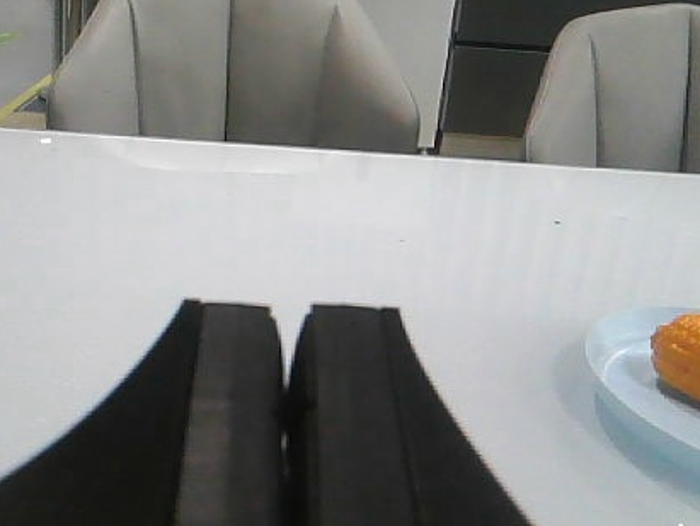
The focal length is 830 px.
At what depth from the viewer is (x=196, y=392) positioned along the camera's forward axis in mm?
95

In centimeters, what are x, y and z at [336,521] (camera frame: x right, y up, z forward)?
(-0.1, -2.3, 7.7)

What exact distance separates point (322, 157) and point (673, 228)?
1.129ft

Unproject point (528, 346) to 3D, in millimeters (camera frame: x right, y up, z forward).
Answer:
(114, -52, 554)

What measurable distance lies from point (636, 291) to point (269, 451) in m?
0.60

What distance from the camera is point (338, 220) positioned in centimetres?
72.4

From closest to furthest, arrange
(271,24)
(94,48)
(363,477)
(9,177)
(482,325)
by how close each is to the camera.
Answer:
(363,477) < (482,325) < (9,177) < (94,48) < (271,24)

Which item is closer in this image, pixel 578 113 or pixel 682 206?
pixel 682 206

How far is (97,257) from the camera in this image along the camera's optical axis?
613 mm

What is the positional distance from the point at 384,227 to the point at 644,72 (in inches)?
22.15

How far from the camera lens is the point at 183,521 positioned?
76 millimetres

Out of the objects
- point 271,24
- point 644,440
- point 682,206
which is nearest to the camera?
point 644,440

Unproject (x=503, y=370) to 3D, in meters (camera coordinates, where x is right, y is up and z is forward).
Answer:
(0.092, -0.064, 0.525)

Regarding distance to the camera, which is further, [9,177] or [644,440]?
[9,177]

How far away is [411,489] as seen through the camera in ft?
0.27

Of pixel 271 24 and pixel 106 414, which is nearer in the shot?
pixel 106 414

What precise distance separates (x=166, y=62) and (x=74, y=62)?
12.8 centimetres

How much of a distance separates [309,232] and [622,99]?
1.917 feet

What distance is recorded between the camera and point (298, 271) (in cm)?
62.2

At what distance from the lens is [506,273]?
0.66 metres

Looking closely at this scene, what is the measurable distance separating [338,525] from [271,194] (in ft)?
2.29

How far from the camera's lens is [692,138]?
112.3cm

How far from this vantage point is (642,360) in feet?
1.81
